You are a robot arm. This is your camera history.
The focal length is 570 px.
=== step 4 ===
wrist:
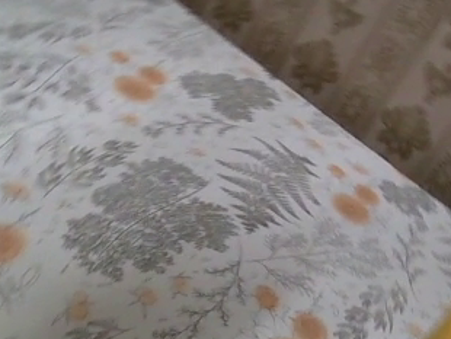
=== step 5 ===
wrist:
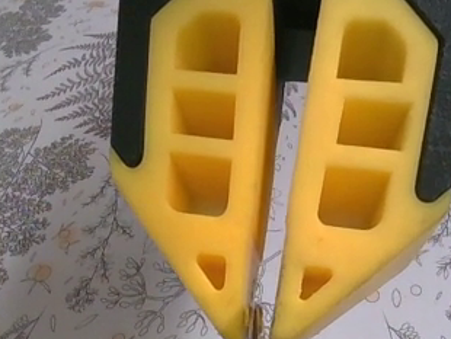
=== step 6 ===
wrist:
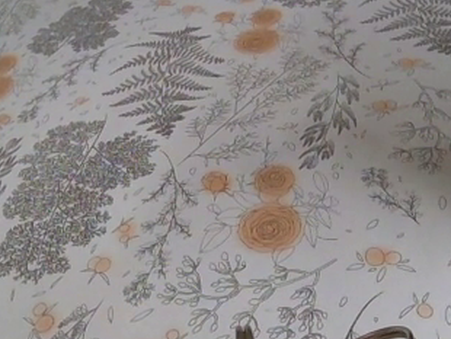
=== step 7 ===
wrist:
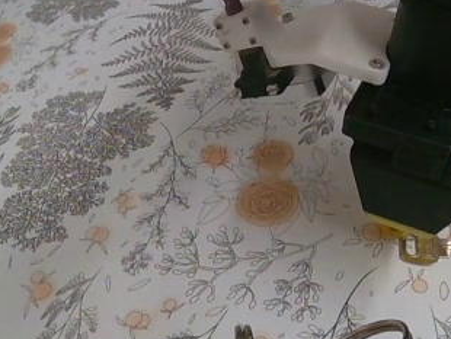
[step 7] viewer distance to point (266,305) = 29.5 cm
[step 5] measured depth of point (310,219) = 9.2 cm
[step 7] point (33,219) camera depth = 36.1 cm
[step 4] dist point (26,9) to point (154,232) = 30.7 cm
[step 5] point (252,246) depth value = 9.7 cm
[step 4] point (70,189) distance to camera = 41.4 cm
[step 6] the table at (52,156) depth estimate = 42.8 cm
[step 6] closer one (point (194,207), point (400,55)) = point (194,207)
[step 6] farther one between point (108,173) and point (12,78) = point (12,78)
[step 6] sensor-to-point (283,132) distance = 40.8 cm
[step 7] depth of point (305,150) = 37.5 cm
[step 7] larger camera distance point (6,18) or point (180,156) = point (6,18)
